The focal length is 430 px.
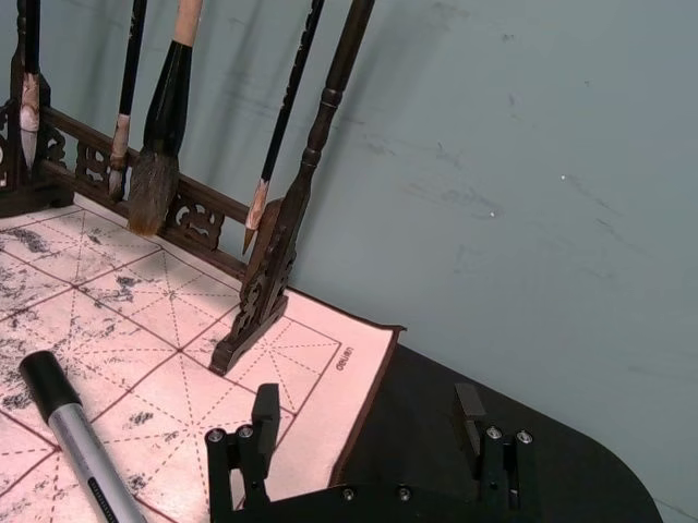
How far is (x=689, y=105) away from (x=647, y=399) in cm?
26.0

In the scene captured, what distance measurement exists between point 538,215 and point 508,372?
0.527 feet

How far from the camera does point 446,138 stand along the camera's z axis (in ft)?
1.221

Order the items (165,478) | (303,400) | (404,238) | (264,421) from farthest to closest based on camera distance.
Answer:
(404,238), (303,400), (165,478), (264,421)

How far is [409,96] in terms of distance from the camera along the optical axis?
0.369 metres

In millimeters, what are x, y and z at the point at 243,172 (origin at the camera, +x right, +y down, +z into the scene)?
(-105, -91, 438)

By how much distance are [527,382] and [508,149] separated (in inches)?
9.01

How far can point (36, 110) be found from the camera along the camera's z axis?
33.6cm

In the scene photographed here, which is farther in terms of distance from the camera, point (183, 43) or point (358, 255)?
point (358, 255)

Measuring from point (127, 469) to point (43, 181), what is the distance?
0.978 feet

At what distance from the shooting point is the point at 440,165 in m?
0.381

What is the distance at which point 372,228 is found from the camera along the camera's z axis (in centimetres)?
41.8

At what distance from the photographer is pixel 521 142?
1.170 ft

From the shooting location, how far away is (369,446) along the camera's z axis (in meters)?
0.302

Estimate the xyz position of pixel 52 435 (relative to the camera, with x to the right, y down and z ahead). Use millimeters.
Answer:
(-164, 97, 237)

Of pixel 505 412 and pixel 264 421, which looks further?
pixel 505 412

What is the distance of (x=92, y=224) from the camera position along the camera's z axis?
0.424 meters

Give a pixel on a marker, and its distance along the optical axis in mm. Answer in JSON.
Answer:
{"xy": [81, 446], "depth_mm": 224}
